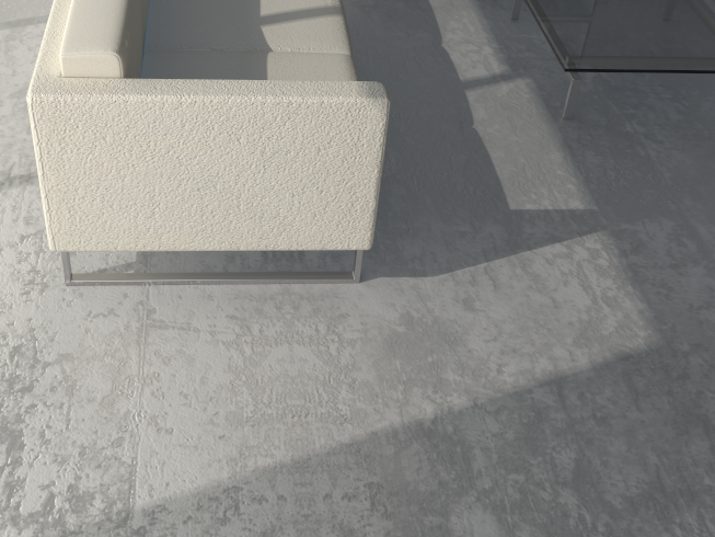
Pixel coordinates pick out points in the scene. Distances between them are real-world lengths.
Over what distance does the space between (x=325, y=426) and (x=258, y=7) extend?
1406 millimetres

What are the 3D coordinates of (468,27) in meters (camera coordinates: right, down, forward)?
(0.43, -0.94, 3.83)

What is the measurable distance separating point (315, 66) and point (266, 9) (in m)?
0.37

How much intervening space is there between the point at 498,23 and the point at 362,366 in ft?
6.63

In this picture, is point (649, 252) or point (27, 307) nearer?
point (27, 307)

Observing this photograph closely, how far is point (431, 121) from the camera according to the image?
3270 mm

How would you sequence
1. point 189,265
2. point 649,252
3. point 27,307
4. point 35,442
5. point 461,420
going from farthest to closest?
point 649,252 > point 189,265 > point 27,307 > point 461,420 > point 35,442

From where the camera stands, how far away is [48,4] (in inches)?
146

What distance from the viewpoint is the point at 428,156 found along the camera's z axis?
3.10 meters

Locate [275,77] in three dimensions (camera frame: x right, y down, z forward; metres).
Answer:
(-0.22, -0.52, 2.64)

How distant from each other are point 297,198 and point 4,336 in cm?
79

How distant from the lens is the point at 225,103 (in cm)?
214

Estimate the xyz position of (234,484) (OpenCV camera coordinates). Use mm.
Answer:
(-262, 461, 2056)

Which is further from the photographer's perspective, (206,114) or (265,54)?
(265,54)

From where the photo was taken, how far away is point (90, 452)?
208cm

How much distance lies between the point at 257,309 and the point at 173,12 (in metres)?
1.01

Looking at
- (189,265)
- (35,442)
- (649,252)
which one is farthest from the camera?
(649,252)

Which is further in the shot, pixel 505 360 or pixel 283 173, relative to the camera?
pixel 505 360

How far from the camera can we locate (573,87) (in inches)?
129

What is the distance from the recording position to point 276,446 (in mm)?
2146

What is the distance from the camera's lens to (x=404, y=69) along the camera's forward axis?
3.53 metres

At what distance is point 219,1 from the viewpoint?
2.97 metres

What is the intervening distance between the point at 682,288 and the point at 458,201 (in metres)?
0.68
